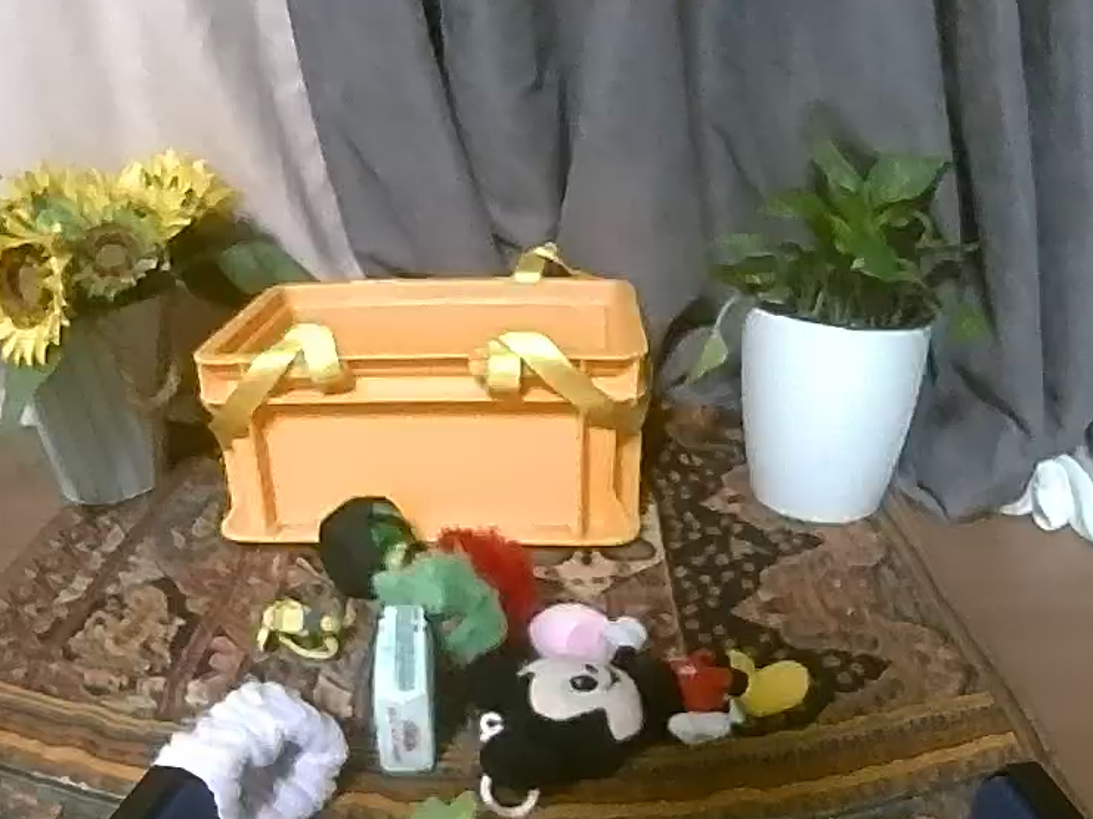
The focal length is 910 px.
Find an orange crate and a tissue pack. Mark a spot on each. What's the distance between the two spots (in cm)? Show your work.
Orange crate: at (433, 412), depth ≈ 57.5 cm
Tissue pack: at (403, 685), depth ≈ 41.2 cm
Difference across the image ≈ 14.3 cm
Depth difference = 57.5 - 41.2 = 16.3 cm
Straight-line distance = sqrt(difference across the image^2 + depth difference^2) = sqrt(14.3^2 + 16.3^2) = 21.7 cm
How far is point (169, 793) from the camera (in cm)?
9.2
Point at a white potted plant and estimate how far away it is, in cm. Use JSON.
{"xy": [832, 375], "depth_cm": 59.9}
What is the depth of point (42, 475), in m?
0.717
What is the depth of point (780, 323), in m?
0.599
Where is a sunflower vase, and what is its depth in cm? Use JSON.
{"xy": [93, 346], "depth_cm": 59.2}
